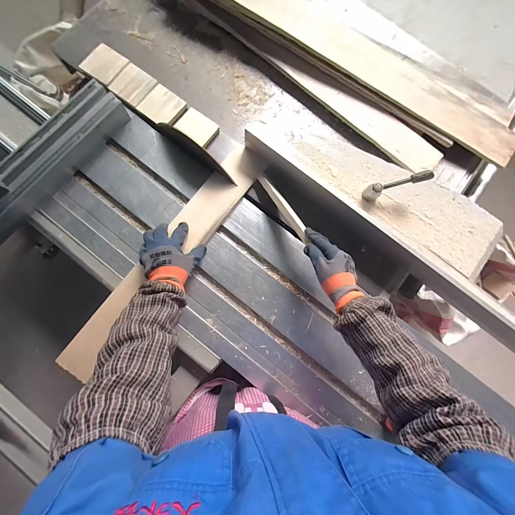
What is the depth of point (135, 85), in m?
0.630
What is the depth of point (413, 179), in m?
0.518
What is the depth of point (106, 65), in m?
0.642
